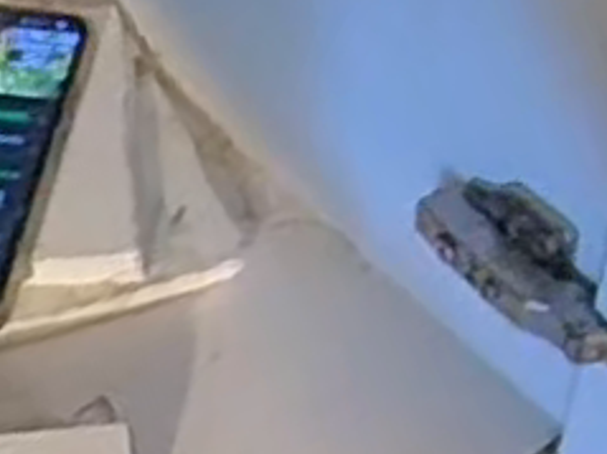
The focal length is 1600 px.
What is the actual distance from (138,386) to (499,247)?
15.1 cm

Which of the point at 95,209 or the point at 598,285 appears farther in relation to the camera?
the point at 95,209

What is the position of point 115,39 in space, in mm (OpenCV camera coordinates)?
(-79, -80, 689)

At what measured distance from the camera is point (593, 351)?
52.8 centimetres

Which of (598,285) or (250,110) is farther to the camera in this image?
(250,110)

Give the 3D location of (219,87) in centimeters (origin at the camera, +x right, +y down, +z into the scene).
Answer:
(-3.5, -5.8, 67.5)

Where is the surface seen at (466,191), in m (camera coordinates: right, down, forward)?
(0.057, -0.013, 0.561)

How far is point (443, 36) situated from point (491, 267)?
0.080m

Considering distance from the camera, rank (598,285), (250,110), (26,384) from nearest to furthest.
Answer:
(598,285) → (26,384) → (250,110)

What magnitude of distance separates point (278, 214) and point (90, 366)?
0.327ft

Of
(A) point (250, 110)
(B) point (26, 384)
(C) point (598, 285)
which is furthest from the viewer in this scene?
(A) point (250, 110)

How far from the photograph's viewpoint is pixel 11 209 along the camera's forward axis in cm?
61.2

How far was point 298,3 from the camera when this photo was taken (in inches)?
23.63

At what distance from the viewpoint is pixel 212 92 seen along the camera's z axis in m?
0.682

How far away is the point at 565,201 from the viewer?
521mm

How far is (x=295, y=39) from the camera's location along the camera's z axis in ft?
2.011

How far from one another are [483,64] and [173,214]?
0.550ft

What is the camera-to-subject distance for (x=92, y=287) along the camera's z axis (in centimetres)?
61.7

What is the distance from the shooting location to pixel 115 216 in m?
0.626

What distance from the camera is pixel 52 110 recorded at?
646 mm

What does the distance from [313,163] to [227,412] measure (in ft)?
0.356

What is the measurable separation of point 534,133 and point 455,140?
1.82 inches

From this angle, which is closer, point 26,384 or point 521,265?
point 521,265
